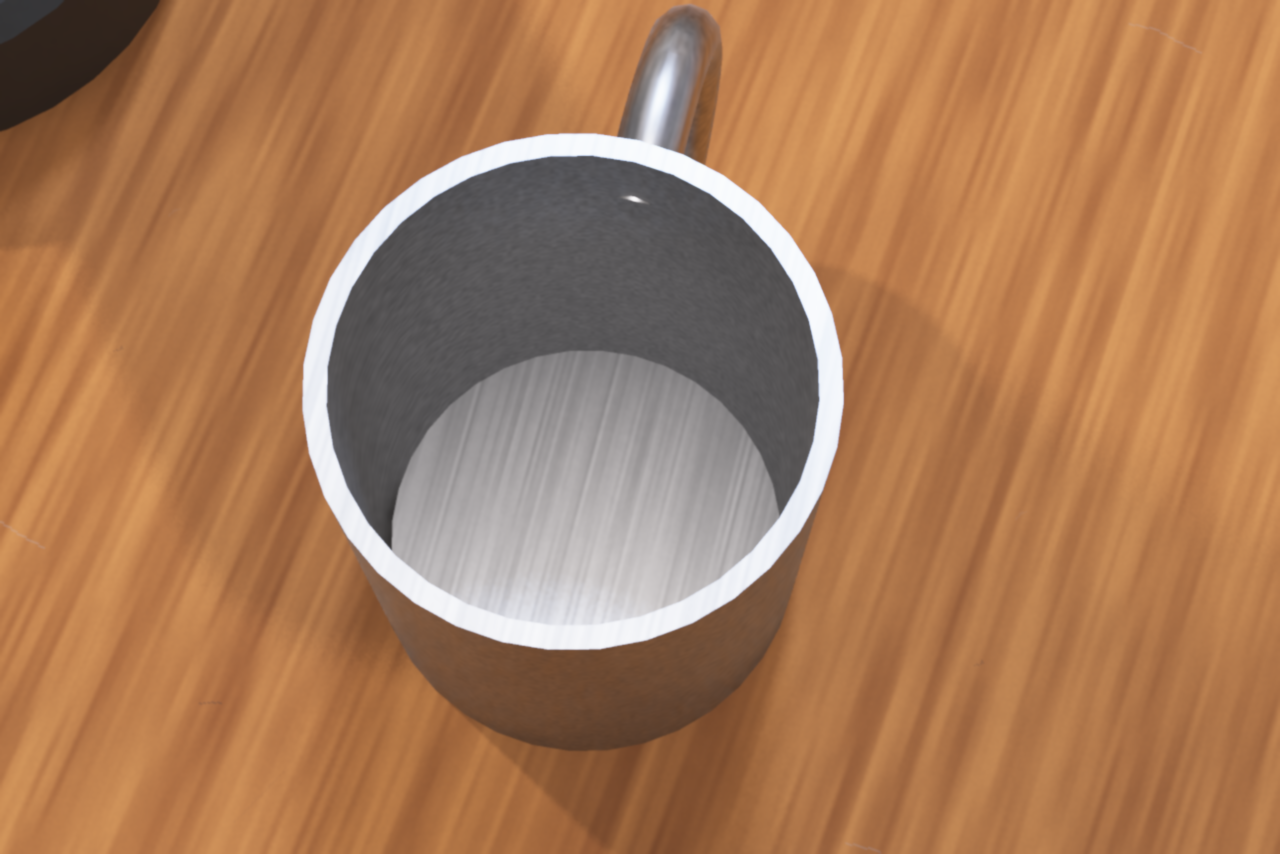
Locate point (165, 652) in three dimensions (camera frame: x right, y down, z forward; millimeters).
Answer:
(-78, 37, 373)

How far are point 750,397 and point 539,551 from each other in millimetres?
44

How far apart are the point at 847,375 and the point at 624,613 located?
5.7 centimetres

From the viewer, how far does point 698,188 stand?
0.303 m

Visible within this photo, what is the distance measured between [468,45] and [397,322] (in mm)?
92

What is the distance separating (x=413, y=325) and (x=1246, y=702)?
0.489ft

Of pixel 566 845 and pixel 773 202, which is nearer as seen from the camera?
pixel 566 845

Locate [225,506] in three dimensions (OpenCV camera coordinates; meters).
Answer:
(-0.069, 0.013, 0.380)

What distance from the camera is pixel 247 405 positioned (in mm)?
385

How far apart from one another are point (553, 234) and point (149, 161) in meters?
0.100

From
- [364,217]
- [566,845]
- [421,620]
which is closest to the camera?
[421,620]

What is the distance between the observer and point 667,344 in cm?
37.2

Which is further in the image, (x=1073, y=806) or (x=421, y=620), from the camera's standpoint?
(x=1073, y=806)

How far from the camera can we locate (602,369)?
38.3cm

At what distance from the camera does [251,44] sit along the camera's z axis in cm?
40.4

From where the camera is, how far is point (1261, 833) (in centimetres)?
36.5

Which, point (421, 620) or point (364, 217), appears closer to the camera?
point (421, 620)

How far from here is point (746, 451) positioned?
0.379 meters

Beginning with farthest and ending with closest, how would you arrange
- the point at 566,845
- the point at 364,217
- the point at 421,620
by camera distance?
the point at 364,217
the point at 566,845
the point at 421,620

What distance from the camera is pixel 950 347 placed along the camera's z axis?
0.388 m

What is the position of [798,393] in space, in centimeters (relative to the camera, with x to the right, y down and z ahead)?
(2.2, -0.5, 32.2)

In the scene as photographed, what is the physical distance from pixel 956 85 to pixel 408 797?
0.510ft

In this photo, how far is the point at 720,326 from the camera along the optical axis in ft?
1.139
